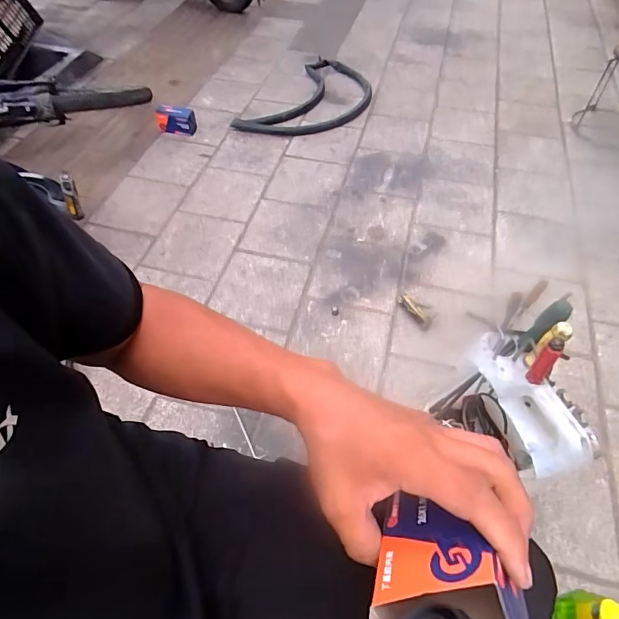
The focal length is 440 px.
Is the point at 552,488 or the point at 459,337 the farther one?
the point at 459,337

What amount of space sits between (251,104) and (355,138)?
0.449m

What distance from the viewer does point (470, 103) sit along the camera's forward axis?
5.728 feet

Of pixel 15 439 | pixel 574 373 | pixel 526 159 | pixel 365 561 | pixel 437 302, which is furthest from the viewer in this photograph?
pixel 526 159

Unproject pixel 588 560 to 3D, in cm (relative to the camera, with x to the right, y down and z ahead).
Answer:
(51.6, 46.5, 81.3)

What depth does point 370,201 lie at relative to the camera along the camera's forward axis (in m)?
1.424

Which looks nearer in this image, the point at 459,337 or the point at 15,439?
the point at 15,439

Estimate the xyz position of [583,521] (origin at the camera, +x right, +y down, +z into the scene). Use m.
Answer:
(0.534, 0.412, 0.857)

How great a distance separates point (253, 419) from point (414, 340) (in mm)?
439

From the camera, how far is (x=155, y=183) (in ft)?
4.818

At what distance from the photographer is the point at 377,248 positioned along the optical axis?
4.313 ft

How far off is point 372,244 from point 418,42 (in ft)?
4.454

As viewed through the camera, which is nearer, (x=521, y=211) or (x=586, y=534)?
(x=586, y=534)

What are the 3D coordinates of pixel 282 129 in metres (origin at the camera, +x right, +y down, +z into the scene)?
(-0.100, -0.665, 1.628)

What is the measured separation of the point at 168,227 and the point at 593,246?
124.1 cm

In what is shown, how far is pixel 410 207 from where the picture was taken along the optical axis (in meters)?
1.405

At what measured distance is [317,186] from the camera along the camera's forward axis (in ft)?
4.819

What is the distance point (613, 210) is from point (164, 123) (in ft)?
5.010

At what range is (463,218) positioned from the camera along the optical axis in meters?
1.361

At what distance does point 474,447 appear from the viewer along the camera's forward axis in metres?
0.301

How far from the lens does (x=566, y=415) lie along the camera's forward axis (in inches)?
24.62

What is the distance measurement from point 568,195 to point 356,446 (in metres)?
1.443

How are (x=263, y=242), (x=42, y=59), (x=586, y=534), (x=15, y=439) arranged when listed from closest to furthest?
1. (x=15, y=439)
2. (x=586, y=534)
3. (x=263, y=242)
4. (x=42, y=59)
